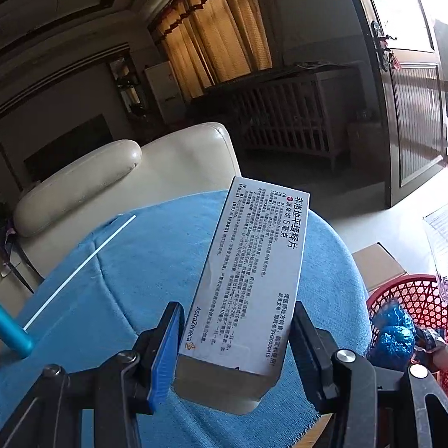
range to the open door: 117 centimetres
estimated width of the white medicine box: 4 centimetres
the thin white stick vs the cream sofa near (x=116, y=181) closest: the thin white stick
